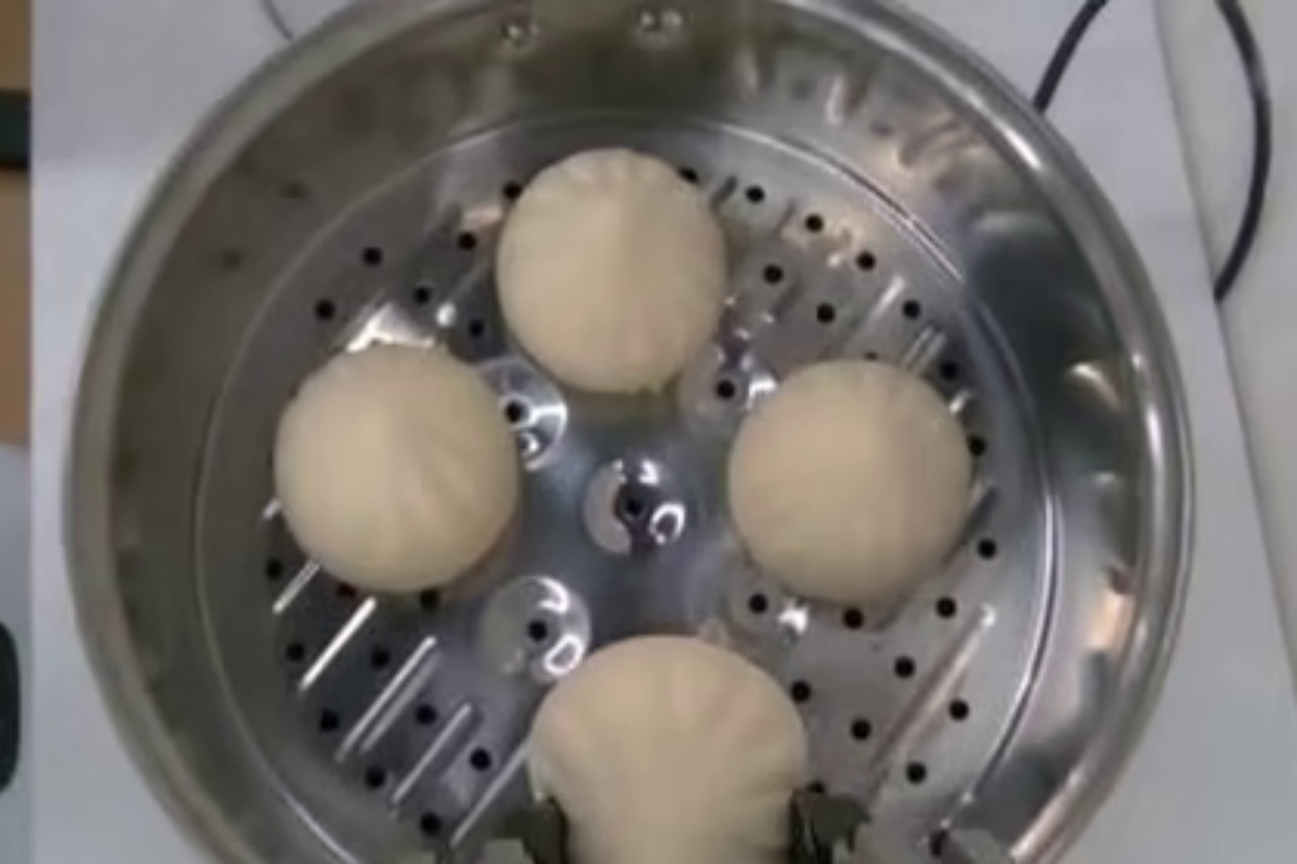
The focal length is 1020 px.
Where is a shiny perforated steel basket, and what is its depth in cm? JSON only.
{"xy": [320, 707], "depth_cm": 32.5}
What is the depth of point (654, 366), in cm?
31.8
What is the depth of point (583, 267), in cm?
30.4
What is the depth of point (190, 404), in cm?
31.9
